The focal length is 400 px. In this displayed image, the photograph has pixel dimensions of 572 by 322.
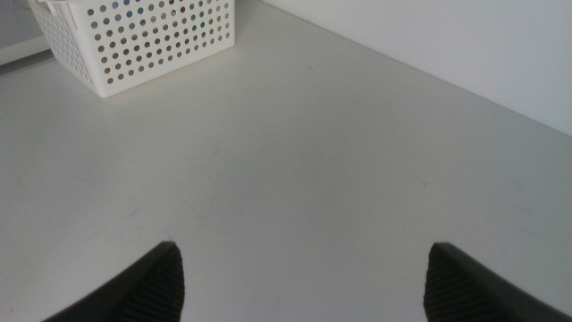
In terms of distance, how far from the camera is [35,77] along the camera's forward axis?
603 millimetres

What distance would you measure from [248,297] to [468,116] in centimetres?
38.8

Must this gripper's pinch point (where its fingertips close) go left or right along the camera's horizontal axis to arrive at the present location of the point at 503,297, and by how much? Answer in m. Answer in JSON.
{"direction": "right", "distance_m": 0.039}

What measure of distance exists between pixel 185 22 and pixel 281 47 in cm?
16.9

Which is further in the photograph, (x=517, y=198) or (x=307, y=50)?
(x=307, y=50)

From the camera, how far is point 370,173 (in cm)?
47.3

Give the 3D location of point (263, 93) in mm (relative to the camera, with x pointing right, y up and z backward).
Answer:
(-33, 96, -588)

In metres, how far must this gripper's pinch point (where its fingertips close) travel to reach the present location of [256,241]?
0.290

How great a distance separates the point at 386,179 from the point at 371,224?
0.231ft

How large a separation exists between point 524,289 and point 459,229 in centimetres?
7.6

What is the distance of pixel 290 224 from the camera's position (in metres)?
0.418

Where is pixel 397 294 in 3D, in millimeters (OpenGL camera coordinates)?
(100, -121, -363)

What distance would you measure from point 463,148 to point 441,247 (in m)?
0.438

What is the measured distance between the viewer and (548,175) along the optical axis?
0.474 m

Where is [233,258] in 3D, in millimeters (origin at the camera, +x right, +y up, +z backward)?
(-50, -94, -388)

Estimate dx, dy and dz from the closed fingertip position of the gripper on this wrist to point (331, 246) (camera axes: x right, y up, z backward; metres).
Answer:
(0.038, -0.054, -0.281)

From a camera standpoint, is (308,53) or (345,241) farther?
(308,53)

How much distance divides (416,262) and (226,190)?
8.29 inches

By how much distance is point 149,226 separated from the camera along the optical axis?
0.412m

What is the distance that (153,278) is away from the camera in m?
0.095

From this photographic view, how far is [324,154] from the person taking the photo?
1.628 feet

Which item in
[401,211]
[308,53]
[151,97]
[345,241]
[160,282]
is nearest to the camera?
[160,282]

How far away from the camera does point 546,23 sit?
1.640 feet

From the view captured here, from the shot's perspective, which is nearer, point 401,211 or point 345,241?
point 345,241

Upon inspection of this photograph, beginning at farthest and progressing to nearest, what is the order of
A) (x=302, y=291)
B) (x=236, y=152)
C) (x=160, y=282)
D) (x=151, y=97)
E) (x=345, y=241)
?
(x=151, y=97) → (x=236, y=152) → (x=345, y=241) → (x=302, y=291) → (x=160, y=282)

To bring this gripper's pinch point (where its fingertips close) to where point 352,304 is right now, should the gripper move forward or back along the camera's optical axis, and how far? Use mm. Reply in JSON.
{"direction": "forward", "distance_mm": 237}

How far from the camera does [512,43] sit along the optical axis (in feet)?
1.772
